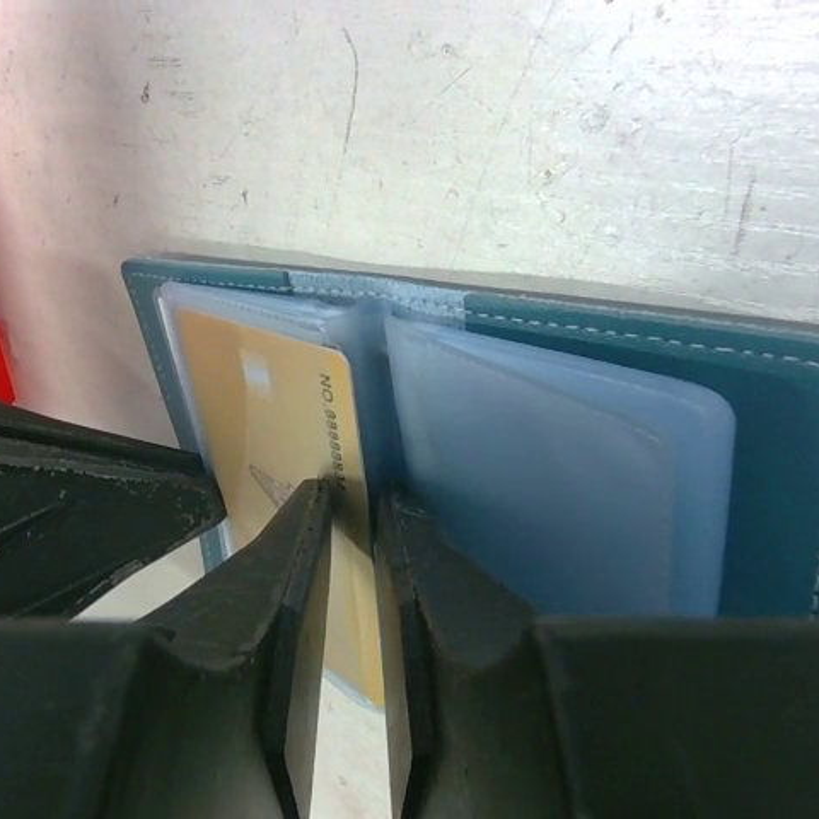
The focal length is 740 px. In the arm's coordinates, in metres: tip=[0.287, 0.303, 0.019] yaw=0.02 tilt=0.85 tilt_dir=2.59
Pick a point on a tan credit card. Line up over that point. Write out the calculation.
Tan credit card: at (268, 379)
Where the gripper would land: (351, 498)
Offset right in the image ≈ -0.020 m
Offset up in the image ≈ 0.021 m
Image right, in the arm's axes = (cos(yaw), sin(yaw)) = (cos(0.02), sin(0.02)) = (1.000, 0.020)
Image up, in the arm's axes = (-sin(yaw), cos(yaw)) = (-0.020, 1.000)
Move = offset right · image right + offset up · image up = -0.020 · (1.000, 0.020) + 0.021 · (-0.020, 1.000) = (-0.020, 0.021) m
Goal = tip + move = (0.287, 0.303) + (-0.020, 0.021) = (0.267, 0.324) m
Length of the move = √((-0.020)² + 0.021²) = 0.029 m
Lined up before moving (within 0.02 m)? 0.029 ≥ 0.02, so no
